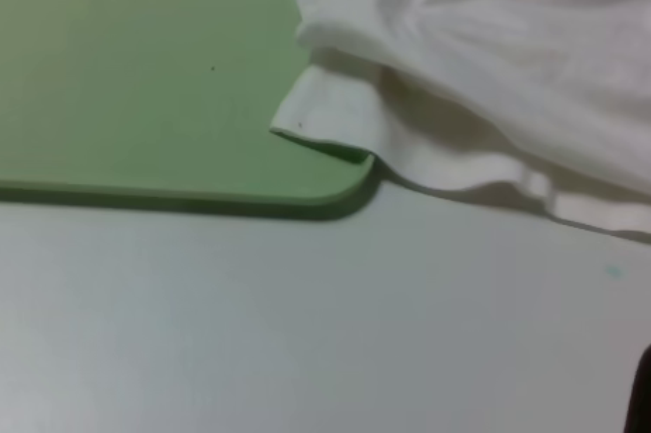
(1) Should the TCP slide left or right to align with the tray at pixel column 78, row 40?
Solution: Left.
(2) Given the gripper's current pointing direction, how far ahead of the fingertips is the tray at pixel column 78, row 40?
Solution: 348 millimetres.
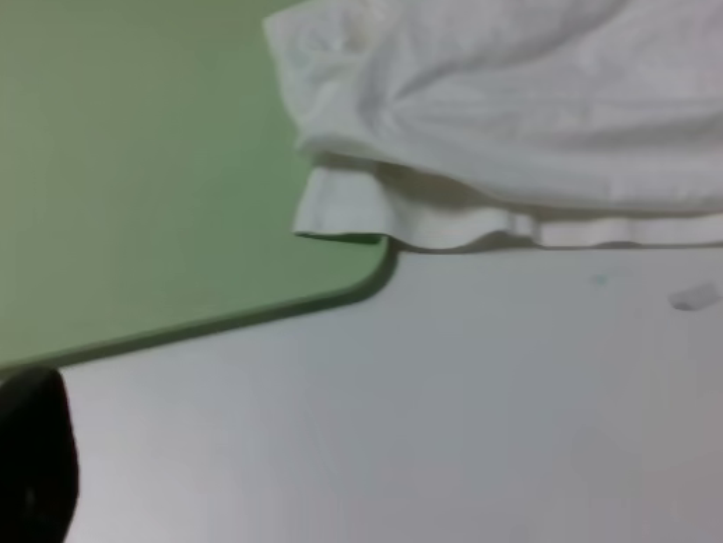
(3) Should the TCP slide left or right to align with the pale green tray at pixel column 109, row 123?
Solution: Left.
(4) Given the gripper's current pointing direction, how far ahead of the fingertips is the pale green tray at pixel column 109, row 123?
Solution: 393 millimetres.
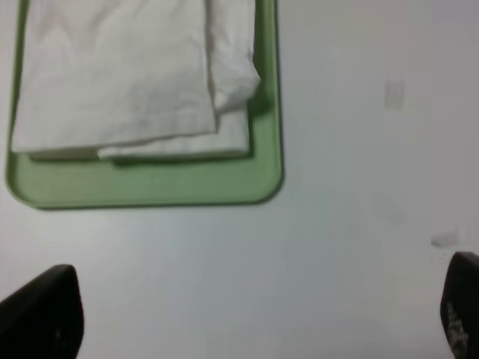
(5) Should the TCP slide left or right to align with the shirt at pixel column 128, row 75?
Solution: Left.
(6) Given the gripper's current pointing direction, how far ahead of the fingertips is the shirt at pixel column 128, row 75?
Solution: 342 millimetres.
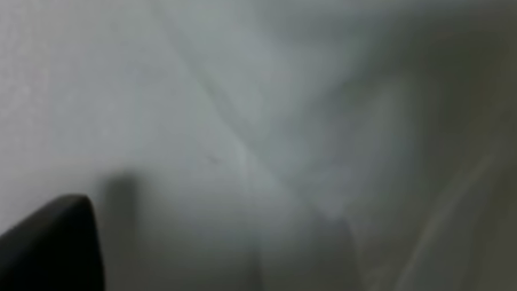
(7) Given the gripper's current pointing direction, how far ahead of the fingertips is the cloth at pixel column 355, row 17?
Solution: 31 millimetres.
